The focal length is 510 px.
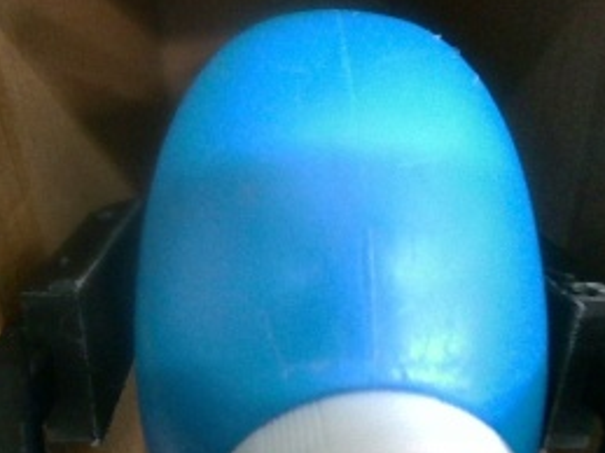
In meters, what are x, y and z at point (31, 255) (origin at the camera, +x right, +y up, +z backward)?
(-0.039, -0.004, -0.069)

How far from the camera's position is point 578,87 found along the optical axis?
0.089 metres

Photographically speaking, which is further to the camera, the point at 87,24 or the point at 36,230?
the point at 87,24

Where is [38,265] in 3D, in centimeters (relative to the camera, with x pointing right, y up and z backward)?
(-3.9, -0.6, -7.1)

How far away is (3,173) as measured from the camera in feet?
0.222

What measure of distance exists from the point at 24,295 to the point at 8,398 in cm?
1.3

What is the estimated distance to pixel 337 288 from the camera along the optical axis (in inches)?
2.20

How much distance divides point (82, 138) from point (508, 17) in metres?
0.093

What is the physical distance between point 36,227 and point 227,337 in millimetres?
36

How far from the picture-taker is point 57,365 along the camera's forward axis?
62mm

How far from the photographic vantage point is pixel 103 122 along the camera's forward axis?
0.376ft

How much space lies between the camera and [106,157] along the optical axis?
0.373ft

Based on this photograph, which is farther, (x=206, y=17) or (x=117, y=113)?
(x=206, y=17)

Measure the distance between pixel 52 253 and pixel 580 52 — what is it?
0.301 ft

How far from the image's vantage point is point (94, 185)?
0.100 metres

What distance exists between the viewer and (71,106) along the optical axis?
95 millimetres

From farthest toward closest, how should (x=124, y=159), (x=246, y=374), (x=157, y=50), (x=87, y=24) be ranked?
(x=157, y=50) > (x=124, y=159) > (x=87, y=24) > (x=246, y=374)

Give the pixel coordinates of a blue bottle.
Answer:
[337, 255]
